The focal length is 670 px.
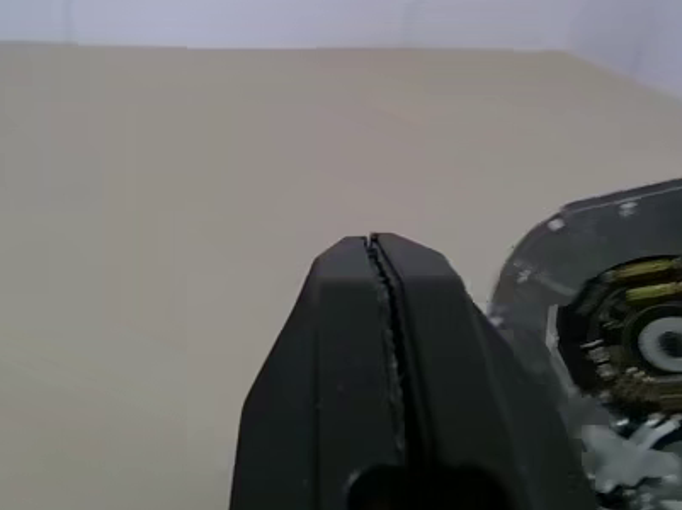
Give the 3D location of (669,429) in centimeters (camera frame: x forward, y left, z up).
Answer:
(18.0, -8.4, -4.4)

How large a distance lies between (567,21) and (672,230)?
767 mm

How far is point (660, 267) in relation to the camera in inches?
6.42

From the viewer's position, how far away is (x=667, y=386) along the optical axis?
0.177 meters

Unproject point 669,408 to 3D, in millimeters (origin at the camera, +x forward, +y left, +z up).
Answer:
(179, -83, -39)

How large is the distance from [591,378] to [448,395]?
0.133 meters

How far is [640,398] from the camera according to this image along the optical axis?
0.180 metres

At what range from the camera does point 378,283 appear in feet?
0.262

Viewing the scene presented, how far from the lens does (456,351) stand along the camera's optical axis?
2.67 inches

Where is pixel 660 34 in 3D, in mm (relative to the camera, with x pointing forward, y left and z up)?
(906, -431, 297)

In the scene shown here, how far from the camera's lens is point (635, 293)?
169 mm

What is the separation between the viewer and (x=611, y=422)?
18.5 centimetres

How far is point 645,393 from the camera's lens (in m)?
0.180

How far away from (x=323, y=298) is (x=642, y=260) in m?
0.115

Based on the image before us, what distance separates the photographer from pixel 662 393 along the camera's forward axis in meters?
0.178

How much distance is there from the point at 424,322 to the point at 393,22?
717 mm
